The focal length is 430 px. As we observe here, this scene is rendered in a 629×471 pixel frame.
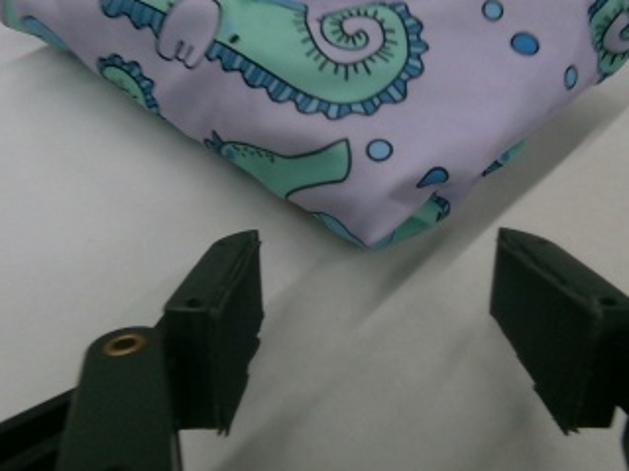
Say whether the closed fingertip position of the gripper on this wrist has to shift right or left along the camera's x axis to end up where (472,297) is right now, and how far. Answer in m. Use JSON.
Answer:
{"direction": "right", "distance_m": 0.030}

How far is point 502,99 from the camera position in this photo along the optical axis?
0.110 m

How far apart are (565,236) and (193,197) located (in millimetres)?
118

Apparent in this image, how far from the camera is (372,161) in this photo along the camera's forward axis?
0.337 feet

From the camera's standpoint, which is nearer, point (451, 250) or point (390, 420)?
point (390, 420)

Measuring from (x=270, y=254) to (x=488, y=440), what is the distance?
0.075m

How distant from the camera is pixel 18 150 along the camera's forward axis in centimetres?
15.6

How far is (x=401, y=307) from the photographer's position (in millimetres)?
117

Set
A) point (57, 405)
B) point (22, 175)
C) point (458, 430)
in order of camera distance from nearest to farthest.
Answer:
point (57, 405), point (458, 430), point (22, 175)

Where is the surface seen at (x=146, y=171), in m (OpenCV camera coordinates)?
(-0.057, -0.022, 0.148)

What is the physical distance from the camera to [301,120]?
0.360 ft

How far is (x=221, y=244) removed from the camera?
0.091m

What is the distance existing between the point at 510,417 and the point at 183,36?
5.38 inches

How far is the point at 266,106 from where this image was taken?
11.4cm

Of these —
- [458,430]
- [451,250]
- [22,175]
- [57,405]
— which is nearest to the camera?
[57,405]

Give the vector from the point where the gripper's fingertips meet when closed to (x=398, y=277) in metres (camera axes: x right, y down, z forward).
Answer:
(0.010, 0.005, 0.009)

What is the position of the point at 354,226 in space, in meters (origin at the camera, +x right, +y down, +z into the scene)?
(0.010, -0.002, 0.106)

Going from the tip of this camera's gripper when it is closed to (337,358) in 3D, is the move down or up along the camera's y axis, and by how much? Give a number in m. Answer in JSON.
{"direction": "down", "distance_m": 0.024}

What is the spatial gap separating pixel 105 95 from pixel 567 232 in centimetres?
17.5

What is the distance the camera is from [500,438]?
0.321 feet

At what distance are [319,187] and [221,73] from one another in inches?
1.74

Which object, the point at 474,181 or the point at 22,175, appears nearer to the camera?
the point at 474,181

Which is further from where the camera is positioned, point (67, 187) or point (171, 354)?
point (67, 187)

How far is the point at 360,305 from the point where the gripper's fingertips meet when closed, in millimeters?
13

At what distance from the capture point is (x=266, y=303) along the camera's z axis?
11.9 centimetres

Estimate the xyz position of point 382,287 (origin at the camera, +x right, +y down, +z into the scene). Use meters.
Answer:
(0.019, 0.015, 0.121)
